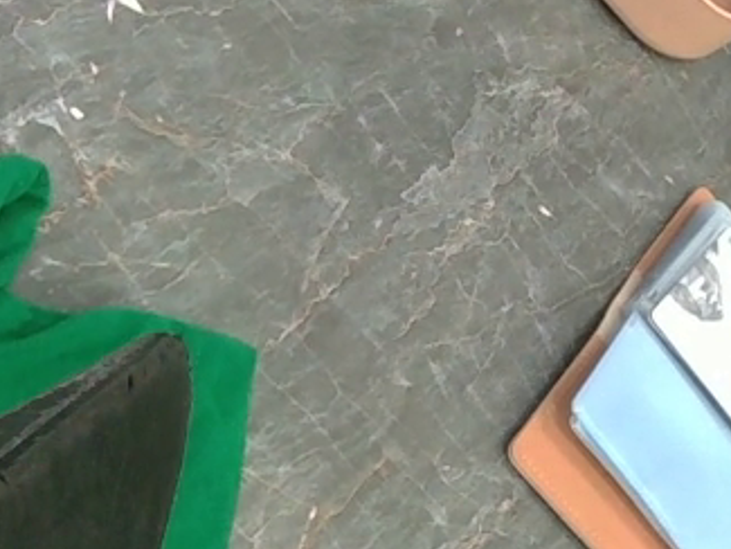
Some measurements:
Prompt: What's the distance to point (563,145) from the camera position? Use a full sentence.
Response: From the viewpoint of this photo, point (563,145) is 0.370 m away.

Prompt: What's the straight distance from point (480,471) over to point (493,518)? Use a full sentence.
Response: From point (480,471) to point (493,518) it is 0.015 m.

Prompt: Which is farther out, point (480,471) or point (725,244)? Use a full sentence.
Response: Between point (480,471) and point (725,244), the more distant from the lens is point (725,244).

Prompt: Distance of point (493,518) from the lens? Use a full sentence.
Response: Seen from the camera, point (493,518) lies at a depth of 0.306 m.

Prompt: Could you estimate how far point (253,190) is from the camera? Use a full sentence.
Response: Along the camera's viewing axis, point (253,190) is 0.301 m out.

